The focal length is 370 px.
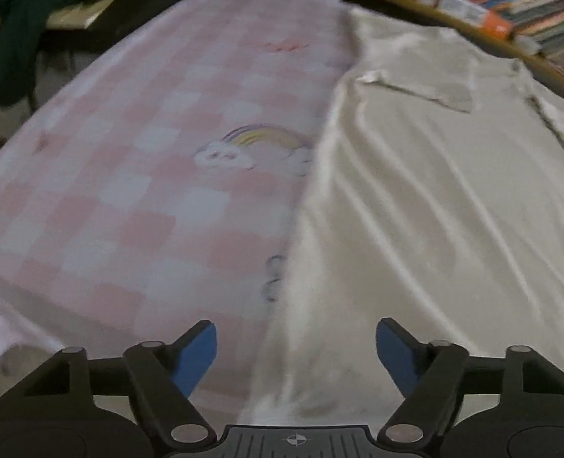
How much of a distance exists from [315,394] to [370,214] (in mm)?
122

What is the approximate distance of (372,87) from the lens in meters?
0.346

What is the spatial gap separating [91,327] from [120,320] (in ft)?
0.053

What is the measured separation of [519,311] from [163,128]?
0.287 metres

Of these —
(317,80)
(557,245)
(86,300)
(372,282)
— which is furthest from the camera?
(317,80)

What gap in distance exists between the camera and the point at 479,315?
0.667 feet

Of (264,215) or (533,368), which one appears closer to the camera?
(533,368)

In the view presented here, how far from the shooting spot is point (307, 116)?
11.59 inches

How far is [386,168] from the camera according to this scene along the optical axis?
0.873 feet

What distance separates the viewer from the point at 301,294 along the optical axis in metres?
0.192

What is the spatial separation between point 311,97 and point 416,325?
0.217 metres

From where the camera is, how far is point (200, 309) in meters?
0.179

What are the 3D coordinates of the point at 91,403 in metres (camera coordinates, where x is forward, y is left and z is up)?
(0.065, 0.041, -0.037)

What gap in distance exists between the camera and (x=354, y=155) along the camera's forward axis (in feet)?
0.879

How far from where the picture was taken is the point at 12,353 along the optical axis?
140 millimetres

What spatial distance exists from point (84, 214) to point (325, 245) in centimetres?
14.8

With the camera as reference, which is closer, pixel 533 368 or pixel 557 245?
pixel 533 368

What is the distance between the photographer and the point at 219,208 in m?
0.220

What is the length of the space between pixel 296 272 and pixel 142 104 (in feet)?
0.616

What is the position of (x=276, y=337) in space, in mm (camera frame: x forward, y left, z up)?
(177, 3, -54)

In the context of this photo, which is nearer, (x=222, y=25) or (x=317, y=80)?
(x=317, y=80)

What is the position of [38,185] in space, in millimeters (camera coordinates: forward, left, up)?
(207, 165, 30)

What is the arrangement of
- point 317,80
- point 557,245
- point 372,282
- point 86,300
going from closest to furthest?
point 86,300 < point 372,282 < point 557,245 < point 317,80
